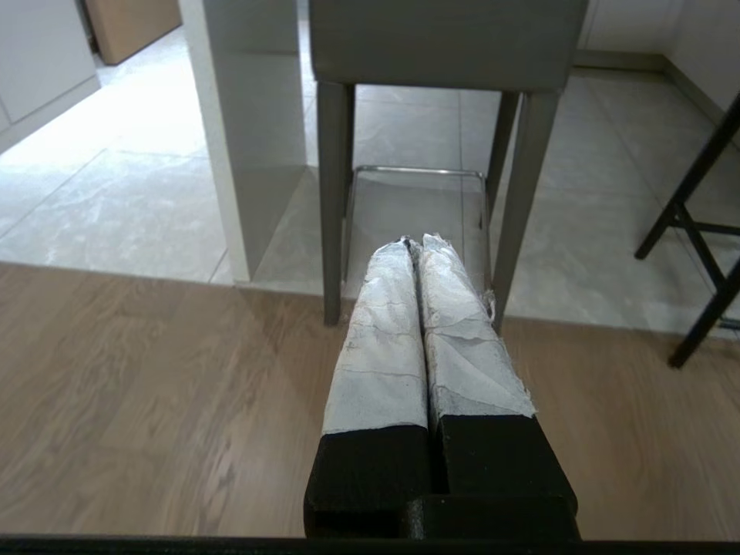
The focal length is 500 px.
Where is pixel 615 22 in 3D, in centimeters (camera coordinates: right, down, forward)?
(110.9, -115.2, 227.6)

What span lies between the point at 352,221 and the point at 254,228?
1.015 ft

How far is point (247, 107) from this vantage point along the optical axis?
1033 millimetres

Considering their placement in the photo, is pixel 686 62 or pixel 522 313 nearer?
pixel 522 313

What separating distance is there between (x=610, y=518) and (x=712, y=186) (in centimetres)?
125.9

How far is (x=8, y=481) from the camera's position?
0.798 metres

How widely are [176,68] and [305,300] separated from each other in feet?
5.474

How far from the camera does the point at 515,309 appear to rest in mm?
1127

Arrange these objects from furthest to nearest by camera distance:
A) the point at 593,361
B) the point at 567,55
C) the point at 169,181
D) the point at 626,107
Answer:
1. the point at 626,107
2. the point at 169,181
3. the point at 593,361
4. the point at 567,55

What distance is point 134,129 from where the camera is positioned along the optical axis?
1.778m

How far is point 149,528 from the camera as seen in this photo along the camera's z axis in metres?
0.742

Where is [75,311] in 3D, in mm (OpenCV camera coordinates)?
(-639, 75, 1078)

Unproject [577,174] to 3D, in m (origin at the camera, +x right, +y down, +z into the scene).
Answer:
(0.663, -0.329, 1.611)

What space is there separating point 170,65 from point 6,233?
1.328 m

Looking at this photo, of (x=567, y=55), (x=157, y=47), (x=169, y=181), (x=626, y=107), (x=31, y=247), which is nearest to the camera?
(x=567, y=55)

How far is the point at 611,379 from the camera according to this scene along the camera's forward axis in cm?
98.7

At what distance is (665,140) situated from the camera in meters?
1.824

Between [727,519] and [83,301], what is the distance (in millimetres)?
1285

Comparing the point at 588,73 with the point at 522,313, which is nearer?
the point at 522,313

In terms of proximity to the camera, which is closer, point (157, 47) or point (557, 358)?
point (557, 358)

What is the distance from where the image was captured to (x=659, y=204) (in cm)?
149.3

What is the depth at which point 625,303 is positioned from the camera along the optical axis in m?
1.155

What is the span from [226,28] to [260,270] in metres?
0.529
